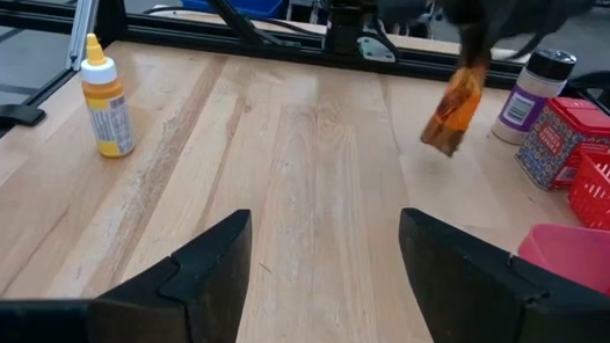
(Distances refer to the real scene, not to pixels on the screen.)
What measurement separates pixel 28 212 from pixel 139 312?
13.14 inches

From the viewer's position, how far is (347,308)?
277 millimetres

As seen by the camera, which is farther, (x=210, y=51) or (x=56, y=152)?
(x=210, y=51)

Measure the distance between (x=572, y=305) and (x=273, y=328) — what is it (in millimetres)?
226

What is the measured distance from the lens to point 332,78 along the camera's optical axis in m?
0.560

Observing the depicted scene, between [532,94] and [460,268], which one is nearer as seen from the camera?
[460,268]

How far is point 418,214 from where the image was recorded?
0.335ft

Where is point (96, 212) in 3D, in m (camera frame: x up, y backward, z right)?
(-0.035, -0.311, -0.177)

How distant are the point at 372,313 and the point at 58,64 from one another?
2.515 m

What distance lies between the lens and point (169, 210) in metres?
0.324

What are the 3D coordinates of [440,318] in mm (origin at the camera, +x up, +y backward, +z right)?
(-33, -86, 30)

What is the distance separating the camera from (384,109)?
50.9cm

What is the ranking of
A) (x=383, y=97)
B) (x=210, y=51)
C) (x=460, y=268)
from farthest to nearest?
(x=210, y=51), (x=383, y=97), (x=460, y=268)

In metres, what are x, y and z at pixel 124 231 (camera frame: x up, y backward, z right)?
(-0.049, -0.302, -0.148)

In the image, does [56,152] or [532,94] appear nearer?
[56,152]

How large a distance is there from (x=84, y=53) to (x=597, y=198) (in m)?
0.620

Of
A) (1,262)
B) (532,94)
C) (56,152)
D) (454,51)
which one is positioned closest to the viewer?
(1,262)

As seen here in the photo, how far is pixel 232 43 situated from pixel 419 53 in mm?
306

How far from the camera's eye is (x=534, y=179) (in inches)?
16.72

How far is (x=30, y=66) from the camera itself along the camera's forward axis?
209.6cm

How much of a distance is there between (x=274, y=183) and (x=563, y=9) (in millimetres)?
262

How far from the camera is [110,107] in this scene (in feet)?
1.084

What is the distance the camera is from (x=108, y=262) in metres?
0.278
